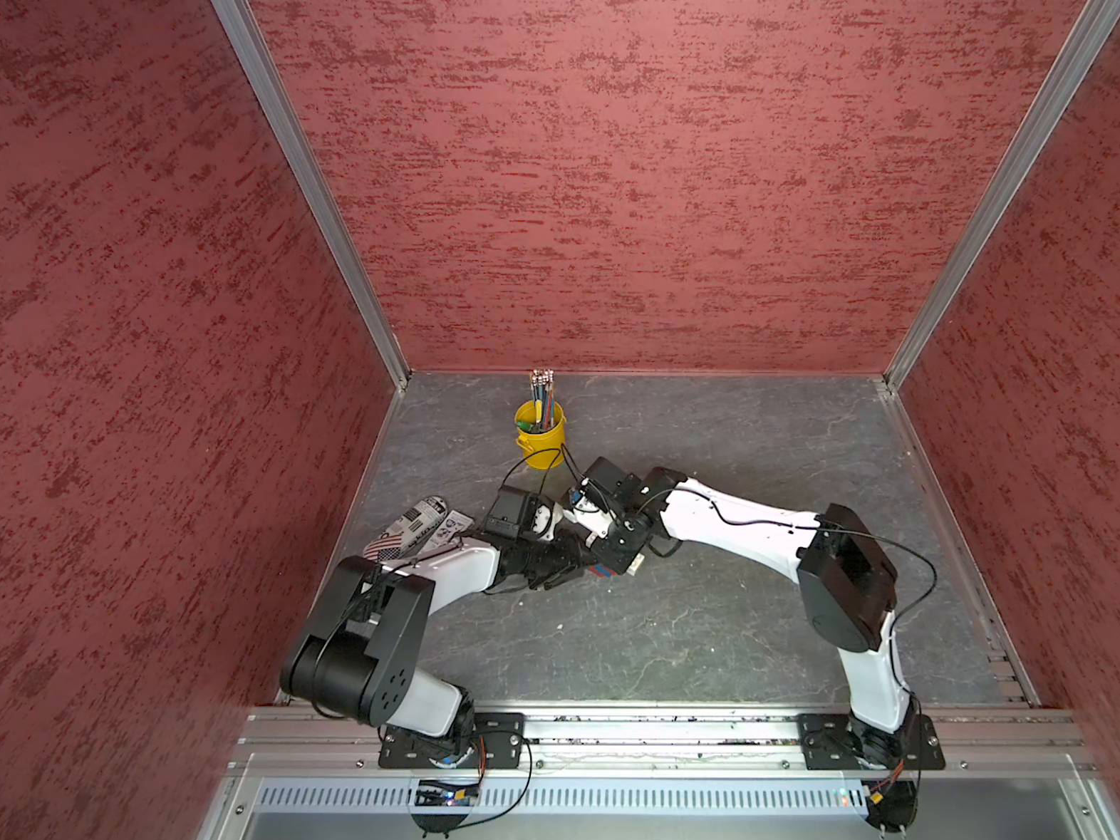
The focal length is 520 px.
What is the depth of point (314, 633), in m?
0.456
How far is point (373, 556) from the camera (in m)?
0.906
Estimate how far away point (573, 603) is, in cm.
88.7
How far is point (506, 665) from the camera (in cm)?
82.6
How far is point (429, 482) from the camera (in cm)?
104.0
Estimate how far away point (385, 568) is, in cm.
50.2
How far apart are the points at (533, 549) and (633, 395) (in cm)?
51.3
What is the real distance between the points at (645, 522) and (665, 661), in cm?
32.6
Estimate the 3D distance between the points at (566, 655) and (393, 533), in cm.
38.2
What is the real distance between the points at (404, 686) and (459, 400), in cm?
79.3
